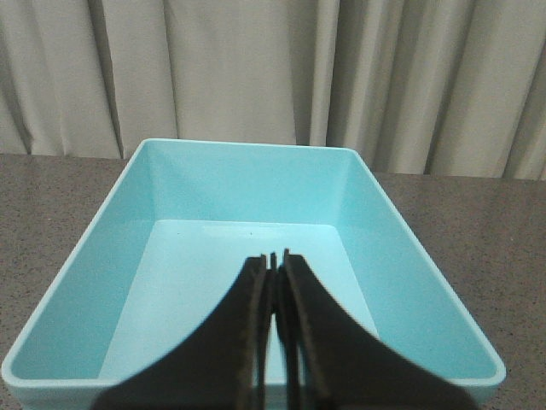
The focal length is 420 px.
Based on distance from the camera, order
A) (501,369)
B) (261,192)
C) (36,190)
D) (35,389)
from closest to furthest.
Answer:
(35,389)
(501,369)
(261,192)
(36,190)

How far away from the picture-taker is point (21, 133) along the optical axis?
0.641 m

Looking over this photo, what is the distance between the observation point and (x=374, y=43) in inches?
23.76

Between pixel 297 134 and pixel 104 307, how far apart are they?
1.419 ft

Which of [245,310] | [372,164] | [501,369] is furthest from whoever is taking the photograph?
[372,164]

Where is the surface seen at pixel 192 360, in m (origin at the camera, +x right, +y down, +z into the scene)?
(-0.013, 0.028, 0.067)

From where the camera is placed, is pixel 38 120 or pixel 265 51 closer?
pixel 265 51

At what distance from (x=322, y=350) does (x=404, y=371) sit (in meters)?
0.013

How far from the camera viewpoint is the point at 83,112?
61.5 cm

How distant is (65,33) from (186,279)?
386 mm

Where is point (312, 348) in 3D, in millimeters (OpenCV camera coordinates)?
(7, 28, 72)

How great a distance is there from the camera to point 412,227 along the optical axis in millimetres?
536

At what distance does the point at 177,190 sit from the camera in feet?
1.586

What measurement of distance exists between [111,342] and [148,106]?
0.380m

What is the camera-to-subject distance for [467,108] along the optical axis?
26.27 inches

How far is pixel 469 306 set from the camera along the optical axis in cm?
40.5

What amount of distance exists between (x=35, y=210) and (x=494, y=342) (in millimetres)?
506

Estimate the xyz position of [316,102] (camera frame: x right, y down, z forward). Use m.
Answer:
(0.064, -0.126, 0.631)

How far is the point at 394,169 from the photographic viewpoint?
0.712 m

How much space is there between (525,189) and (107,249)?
63.8cm

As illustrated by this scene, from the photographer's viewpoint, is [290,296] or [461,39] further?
[461,39]

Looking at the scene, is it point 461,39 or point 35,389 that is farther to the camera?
point 461,39

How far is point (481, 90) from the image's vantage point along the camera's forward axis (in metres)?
0.646
